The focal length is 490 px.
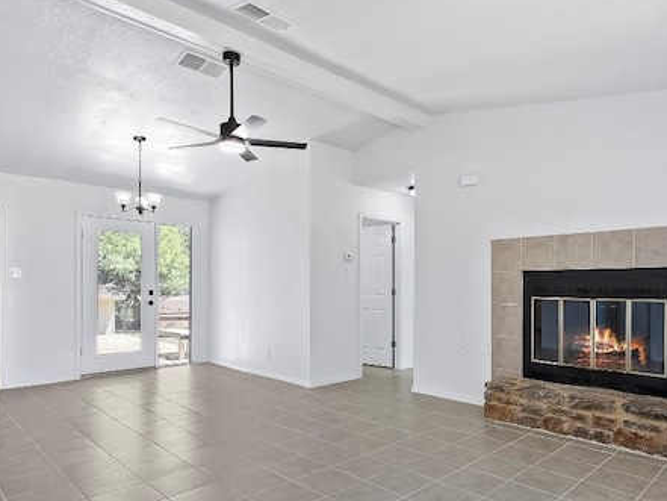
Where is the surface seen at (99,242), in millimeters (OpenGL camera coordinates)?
(-3282, 90, -7289)

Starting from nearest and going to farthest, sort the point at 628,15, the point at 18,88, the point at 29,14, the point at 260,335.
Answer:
the point at 628,15, the point at 29,14, the point at 18,88, the point at 260,335

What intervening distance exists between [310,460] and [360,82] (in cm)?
325

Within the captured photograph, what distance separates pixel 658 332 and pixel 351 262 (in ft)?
12.2

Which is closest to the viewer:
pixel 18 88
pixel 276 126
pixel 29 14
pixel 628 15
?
pixel 628 15

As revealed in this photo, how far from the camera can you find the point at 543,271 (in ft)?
15.3

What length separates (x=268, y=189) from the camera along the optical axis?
6978 mm

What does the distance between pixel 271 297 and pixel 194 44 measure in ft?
12.2

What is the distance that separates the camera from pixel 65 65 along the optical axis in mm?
4205

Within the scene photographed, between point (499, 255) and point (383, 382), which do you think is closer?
point (499, 255)

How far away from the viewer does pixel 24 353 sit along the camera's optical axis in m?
6.51

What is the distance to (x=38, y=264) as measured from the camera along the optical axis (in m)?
6.69

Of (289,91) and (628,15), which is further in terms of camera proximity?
(289,91)

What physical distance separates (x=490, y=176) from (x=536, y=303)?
1403 mm

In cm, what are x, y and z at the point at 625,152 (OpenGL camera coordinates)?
(253, 85, -414)

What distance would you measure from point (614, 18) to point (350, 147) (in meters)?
3.87

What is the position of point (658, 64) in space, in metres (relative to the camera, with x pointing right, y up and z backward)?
(2.38, 1.35, -3.51)

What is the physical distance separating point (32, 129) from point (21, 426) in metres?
2.94

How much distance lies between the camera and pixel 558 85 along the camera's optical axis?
4175 mm

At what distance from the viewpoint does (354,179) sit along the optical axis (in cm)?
669

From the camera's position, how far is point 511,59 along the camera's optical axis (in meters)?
3.78

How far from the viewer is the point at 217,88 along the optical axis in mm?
4718

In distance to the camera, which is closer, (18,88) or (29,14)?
(29,14)
